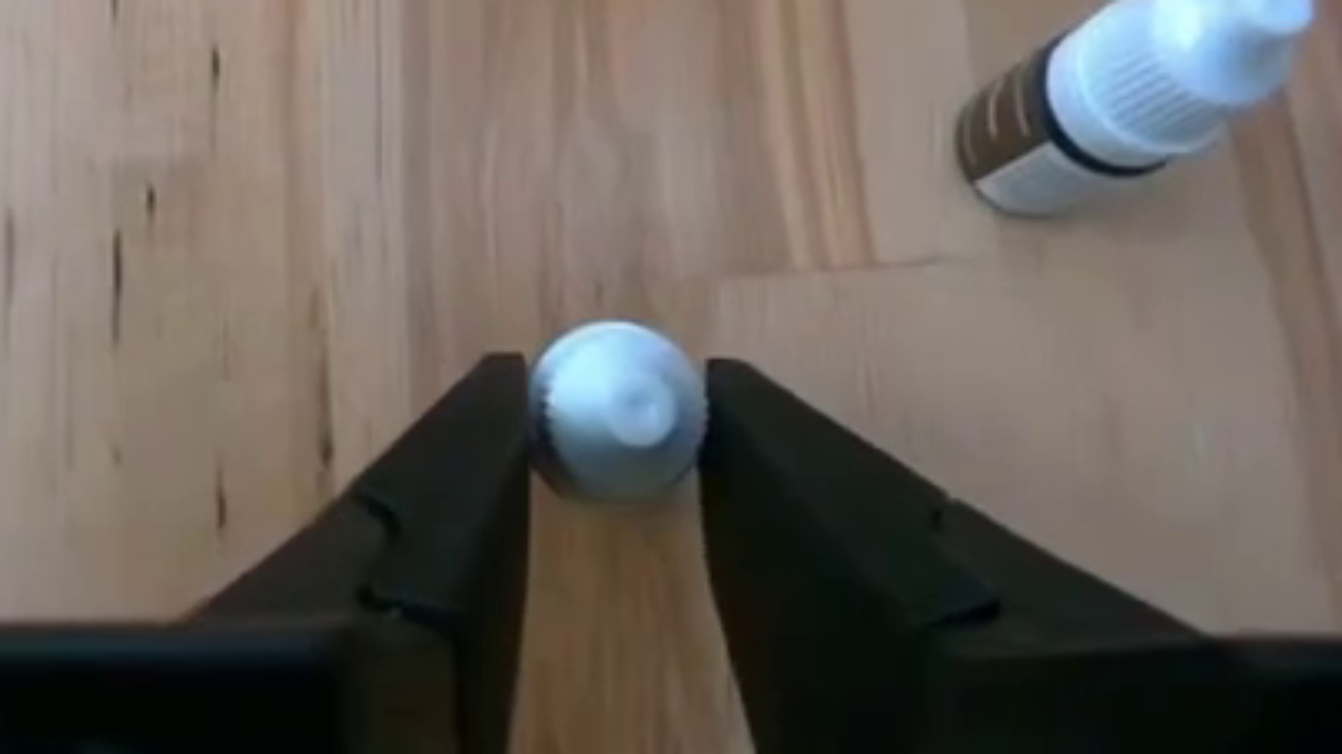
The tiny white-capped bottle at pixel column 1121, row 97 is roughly 1.7 centimeters across.
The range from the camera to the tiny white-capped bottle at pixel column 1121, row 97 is 11.0 centimeters.
